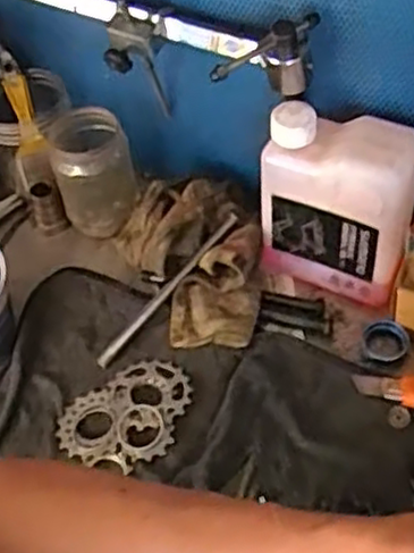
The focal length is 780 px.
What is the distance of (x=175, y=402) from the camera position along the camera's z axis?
0.664m

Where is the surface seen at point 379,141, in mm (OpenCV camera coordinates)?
(135, -105, 601)

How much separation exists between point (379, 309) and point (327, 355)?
69mm

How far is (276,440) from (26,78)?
432 millimetres

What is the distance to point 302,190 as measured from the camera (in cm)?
63.8

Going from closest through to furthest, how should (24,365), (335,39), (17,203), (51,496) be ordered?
(51,496)
(335,39)
(24,365)
(17,203)

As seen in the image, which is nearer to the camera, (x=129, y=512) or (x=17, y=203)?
(x=129, y=512)

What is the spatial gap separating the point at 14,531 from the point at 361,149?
369 mm

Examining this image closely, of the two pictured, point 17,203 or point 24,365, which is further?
point 17,203

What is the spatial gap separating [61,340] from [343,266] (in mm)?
253

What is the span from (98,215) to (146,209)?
0.231 ft

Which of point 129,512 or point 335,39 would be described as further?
point 335,39

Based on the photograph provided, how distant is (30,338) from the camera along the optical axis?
704mm

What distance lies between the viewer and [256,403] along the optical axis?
0.656m

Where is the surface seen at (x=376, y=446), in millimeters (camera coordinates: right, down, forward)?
(132, 130, 636)

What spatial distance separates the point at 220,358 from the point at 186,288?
0.069m

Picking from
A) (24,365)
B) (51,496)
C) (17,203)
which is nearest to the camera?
(51,496)

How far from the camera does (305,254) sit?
2.283 feet

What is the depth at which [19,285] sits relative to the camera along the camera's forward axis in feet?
2.506

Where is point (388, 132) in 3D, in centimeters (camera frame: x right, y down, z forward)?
(14.3, -11.3, 60.2)

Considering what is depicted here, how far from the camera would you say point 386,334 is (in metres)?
0.689

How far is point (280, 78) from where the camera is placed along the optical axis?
603mm

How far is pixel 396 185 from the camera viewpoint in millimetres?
589
